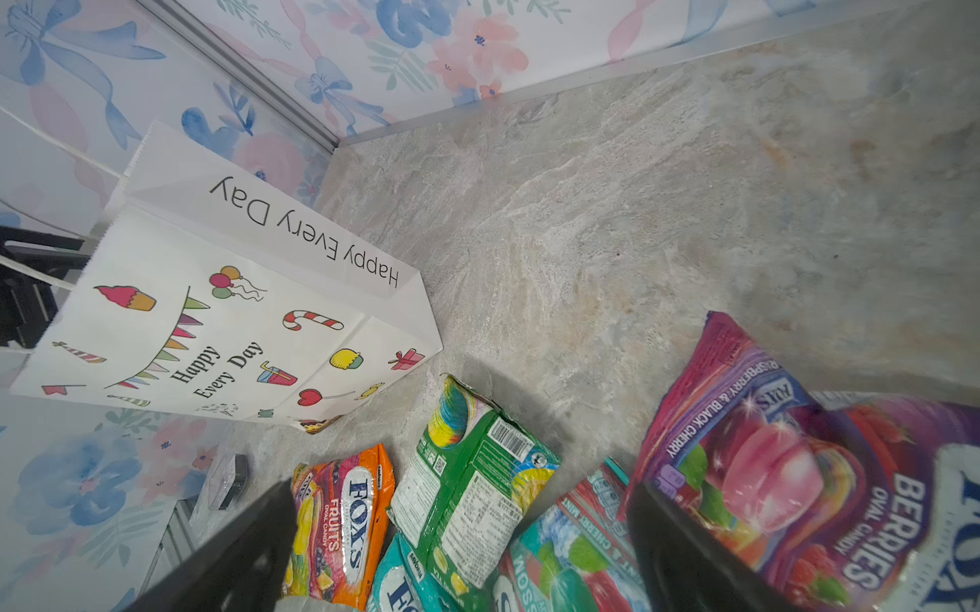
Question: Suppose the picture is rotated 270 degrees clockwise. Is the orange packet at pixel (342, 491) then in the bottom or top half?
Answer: bottom

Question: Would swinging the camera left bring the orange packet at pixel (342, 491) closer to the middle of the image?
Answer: yes

